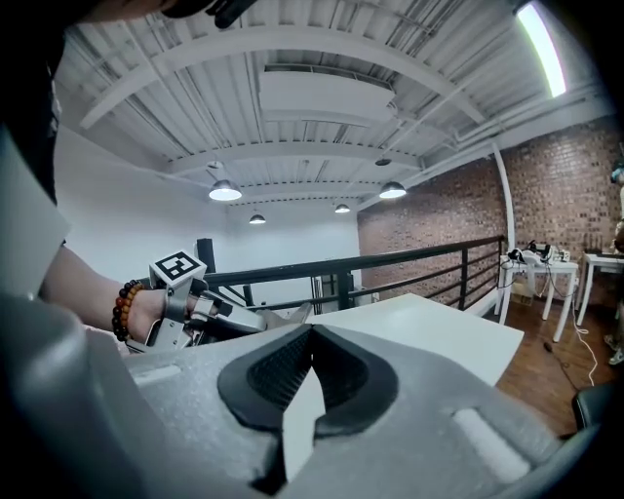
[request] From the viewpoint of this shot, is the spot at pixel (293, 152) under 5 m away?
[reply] yes
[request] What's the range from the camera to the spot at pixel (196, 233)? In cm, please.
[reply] approximately 334.3 cm
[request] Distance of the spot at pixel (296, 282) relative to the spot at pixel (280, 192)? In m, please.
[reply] approximately 3.564 m
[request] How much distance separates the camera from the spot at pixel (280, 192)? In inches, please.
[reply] approximately 168.4 in
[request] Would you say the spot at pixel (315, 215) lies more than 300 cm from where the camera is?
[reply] yes
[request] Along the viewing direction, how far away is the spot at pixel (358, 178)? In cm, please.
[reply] approximately 430.2 cm
